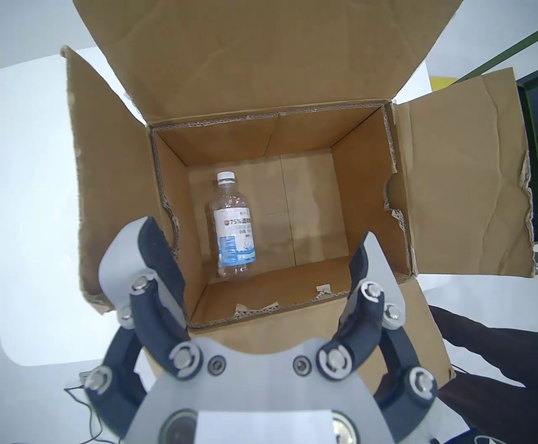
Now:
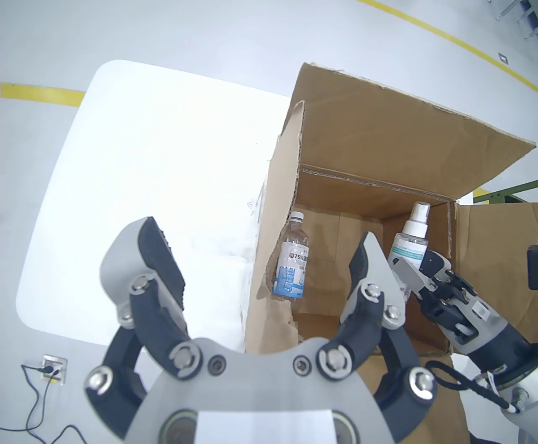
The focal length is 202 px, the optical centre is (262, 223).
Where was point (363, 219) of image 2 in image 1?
[309, 154]
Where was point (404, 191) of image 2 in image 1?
[323, 109]
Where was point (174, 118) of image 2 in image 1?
[59, 111]
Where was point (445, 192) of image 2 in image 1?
[375, 95]
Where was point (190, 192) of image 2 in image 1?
hidden
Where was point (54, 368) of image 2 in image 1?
hidden
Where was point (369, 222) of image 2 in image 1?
[317, 156]
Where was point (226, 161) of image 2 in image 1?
hidden
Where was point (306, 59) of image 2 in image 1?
out of view
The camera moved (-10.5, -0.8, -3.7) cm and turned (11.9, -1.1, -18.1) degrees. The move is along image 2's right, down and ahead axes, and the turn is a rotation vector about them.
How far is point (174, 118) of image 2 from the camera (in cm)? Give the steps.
Same point in image 1: (59, 111)
Lens distortion: too large to triangulate
Depth by eye ≈ 43.0 cm
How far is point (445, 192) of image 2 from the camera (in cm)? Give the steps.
Same point in image 1: (375, 95)
Lens distortion: too large to triangulate
Depth by eye ≈ 29.3 cm
